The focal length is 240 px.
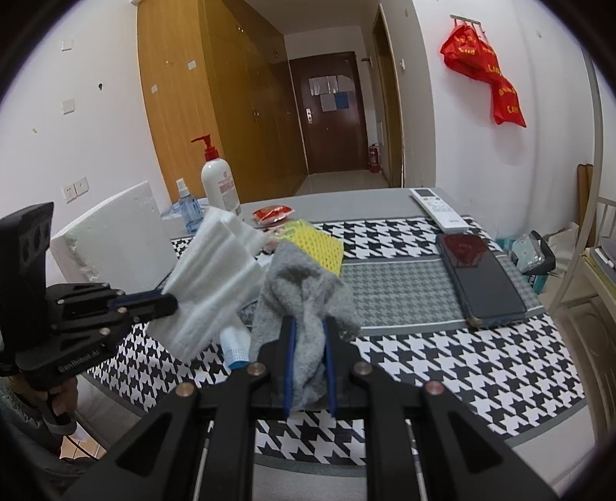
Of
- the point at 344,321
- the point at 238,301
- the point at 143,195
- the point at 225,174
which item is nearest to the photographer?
the point at 344,321

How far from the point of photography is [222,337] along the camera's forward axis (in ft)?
0.620

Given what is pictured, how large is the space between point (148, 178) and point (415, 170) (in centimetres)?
195.9

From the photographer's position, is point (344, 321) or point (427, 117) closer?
point (344, 321)

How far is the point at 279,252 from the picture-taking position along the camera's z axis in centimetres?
12.9

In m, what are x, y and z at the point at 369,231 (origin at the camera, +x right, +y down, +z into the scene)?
(0.097, -0.049, 0.364)

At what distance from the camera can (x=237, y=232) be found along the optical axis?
0.600ft

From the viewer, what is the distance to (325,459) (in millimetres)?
119

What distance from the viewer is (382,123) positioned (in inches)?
99.32

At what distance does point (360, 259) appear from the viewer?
0.307 metres

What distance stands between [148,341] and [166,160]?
5.543 feet

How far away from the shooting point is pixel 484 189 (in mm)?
1078

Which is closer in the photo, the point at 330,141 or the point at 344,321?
the point at 344,321

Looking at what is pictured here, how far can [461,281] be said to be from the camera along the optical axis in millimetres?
219

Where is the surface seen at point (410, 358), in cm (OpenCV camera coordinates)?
(8.7, 8.2, 17.4)

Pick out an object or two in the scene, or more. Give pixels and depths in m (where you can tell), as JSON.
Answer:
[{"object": "small spray bottle", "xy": [189, 210], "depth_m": 0.471}, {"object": "phone", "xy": [481, 278], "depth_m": 0.215}, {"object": "red packet", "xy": [272, 212], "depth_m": 0.429}, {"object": "grey sock", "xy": [304, 289], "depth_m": 0.120}, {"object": "yellow foam net", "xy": [320, 247]}]

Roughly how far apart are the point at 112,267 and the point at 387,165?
304.8 centimetres

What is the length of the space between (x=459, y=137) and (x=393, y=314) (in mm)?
1271
